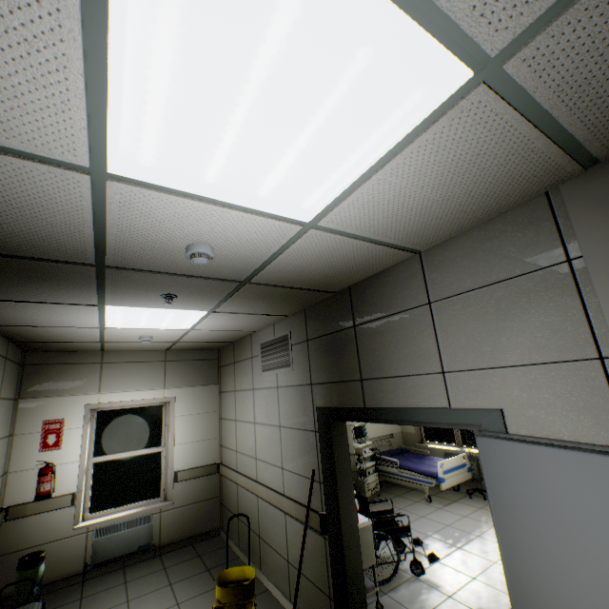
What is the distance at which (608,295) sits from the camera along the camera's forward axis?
138 cm

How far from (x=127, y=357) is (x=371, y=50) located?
588 centimetres

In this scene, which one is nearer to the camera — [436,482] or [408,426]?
[436,482]

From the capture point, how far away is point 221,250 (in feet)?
6.38

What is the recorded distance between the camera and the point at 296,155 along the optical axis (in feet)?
3.95

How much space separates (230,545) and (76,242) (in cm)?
541

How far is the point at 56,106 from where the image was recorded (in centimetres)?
92

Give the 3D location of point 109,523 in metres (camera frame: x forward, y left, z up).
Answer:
(4.70, 3.00, -3.38)

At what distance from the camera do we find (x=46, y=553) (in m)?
4.26

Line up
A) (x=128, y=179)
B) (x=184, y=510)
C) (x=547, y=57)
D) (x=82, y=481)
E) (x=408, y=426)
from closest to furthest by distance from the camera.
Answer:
(x=547, y=57), (x=128, y=179), (x=82, y=481), (x=184, y=510), (x=408, y=426)

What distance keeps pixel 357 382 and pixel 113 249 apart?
2.14 metres

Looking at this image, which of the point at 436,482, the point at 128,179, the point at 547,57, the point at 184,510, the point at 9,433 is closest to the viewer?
the point at 547,57

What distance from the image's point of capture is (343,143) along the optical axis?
116cm

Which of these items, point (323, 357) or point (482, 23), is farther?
point (323, 357)

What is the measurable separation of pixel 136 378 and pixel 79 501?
6.21ft

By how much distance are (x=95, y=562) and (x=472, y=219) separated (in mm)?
6395

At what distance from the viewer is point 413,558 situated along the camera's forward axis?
3.84 meters

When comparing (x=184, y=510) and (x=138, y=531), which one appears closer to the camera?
(x=138, y=531)

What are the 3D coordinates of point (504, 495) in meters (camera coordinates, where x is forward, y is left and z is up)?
(1.58, -1.04, -0.99)

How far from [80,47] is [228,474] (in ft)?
18.8

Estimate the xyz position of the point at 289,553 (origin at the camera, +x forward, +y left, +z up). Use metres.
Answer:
(3.52, 0.17, -2.87)

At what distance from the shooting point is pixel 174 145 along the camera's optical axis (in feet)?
3.61

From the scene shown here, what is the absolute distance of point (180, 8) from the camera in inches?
28.2
